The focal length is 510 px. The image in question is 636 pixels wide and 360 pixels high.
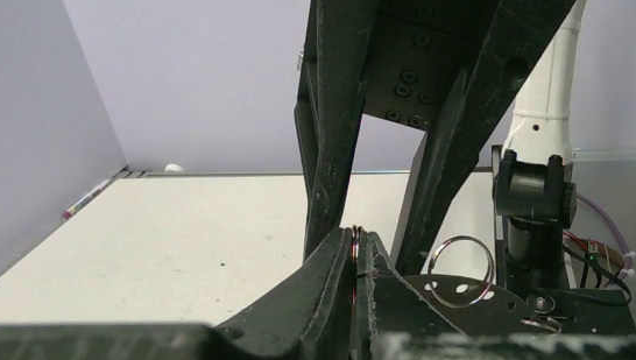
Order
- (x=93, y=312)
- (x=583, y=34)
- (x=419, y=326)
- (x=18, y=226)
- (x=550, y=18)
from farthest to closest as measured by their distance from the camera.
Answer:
1. (x=18, y=226)
2. (x=583, y=34)
3. (x=93, y=312)
4. (x=550, y=18)
5. (x=419, y=326)

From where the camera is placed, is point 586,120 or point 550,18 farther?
point 586,120

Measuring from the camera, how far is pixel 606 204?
2.186ft

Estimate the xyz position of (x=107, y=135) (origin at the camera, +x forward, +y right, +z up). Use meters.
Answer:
(1.050, -0.413, 0.088)

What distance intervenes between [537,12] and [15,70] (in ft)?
2.97

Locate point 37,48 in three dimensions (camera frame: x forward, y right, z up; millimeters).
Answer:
(892, -463, 220)

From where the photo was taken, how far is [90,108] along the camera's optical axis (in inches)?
39.61

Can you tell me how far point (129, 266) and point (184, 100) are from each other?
35.8cm

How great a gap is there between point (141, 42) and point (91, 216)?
318 mm

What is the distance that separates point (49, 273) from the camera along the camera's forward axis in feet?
2.51

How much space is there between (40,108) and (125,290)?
15.56 inches

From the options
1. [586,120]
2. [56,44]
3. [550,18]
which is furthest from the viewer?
[56,44]

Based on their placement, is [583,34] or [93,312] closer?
[93,312]

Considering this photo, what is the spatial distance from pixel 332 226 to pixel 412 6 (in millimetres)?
75

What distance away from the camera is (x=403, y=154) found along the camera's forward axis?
897 mm

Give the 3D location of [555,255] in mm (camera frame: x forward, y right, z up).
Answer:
(551, 273, -87)

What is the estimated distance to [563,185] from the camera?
49.3 centimetres

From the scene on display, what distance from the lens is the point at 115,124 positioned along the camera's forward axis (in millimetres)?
1053

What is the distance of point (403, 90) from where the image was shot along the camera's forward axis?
0.588 ft

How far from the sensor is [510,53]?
14.7cm

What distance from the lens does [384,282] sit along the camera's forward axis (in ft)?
0.33

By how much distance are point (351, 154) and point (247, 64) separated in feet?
2.56

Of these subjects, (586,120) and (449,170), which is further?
(586,120)
